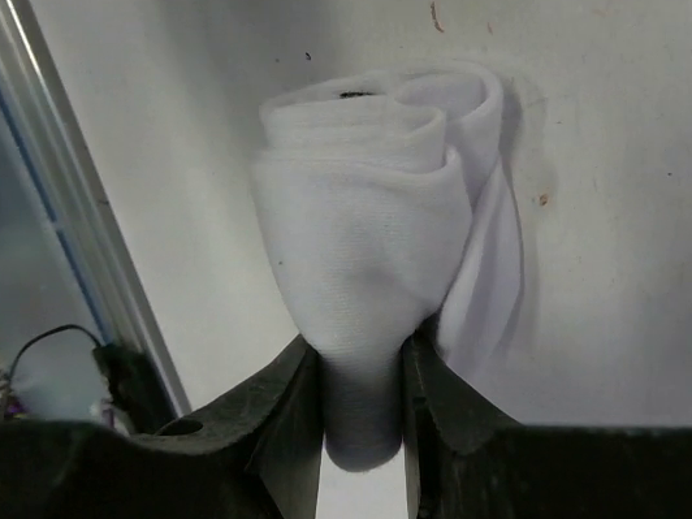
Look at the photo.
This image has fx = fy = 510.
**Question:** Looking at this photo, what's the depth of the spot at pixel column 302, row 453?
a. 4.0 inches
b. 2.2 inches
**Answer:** a

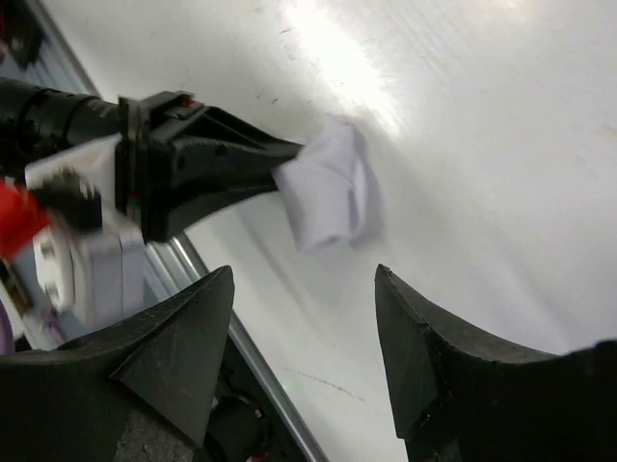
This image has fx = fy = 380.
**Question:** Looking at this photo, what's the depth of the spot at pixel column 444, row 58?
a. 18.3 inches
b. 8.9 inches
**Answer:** b

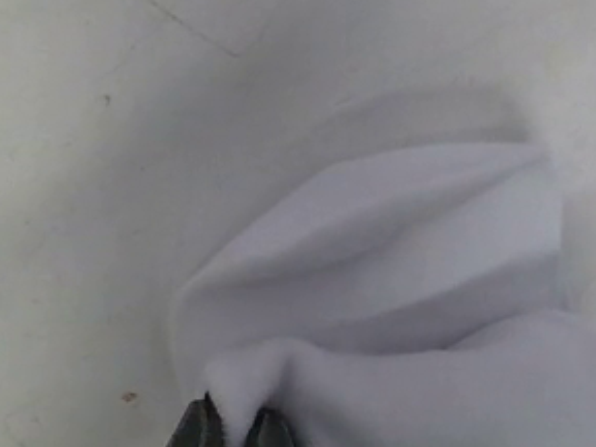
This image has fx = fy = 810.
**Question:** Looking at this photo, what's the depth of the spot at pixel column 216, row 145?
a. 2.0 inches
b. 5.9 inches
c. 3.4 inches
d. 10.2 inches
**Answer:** b

